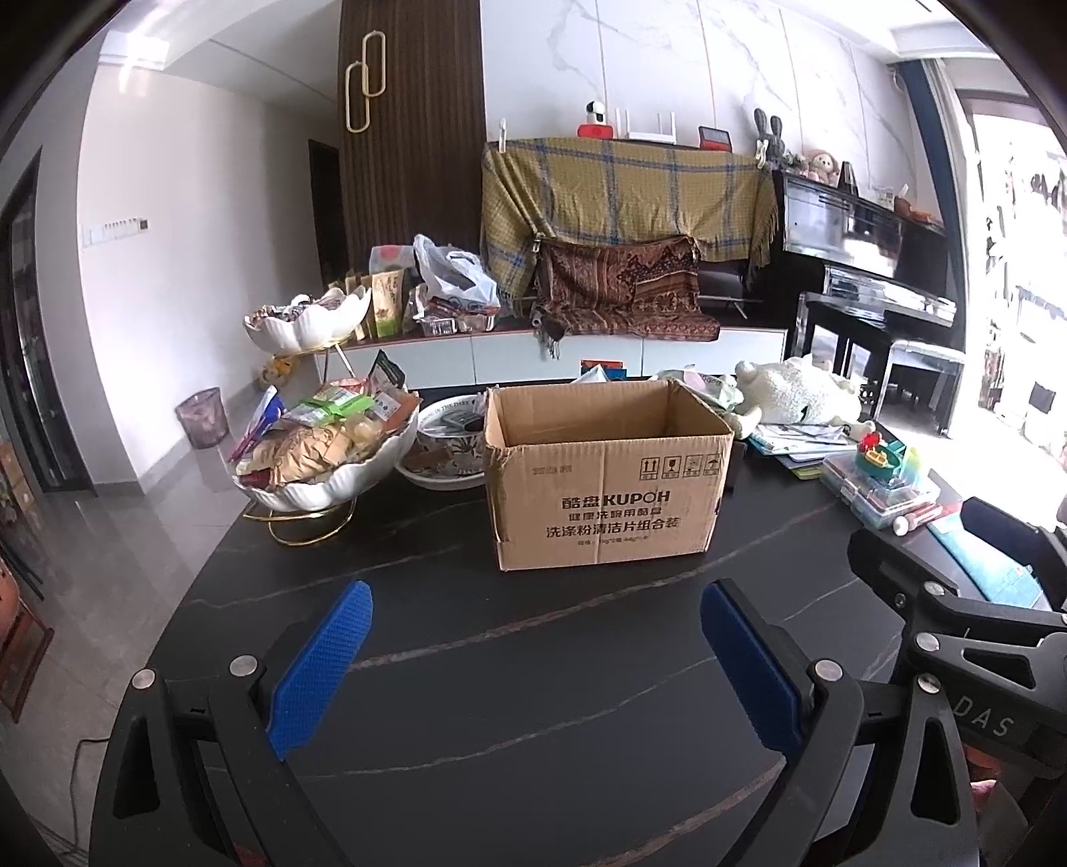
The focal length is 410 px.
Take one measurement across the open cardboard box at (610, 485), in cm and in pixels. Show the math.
Physical span ≈ 20.6 cm
Edges: (604, 384), (615, 562)
Span in pixels = √((615 - 604)² + (562 - 384)²) = 178 px
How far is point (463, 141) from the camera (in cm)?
136.2
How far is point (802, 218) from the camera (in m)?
1.309
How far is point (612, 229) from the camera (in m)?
1.450
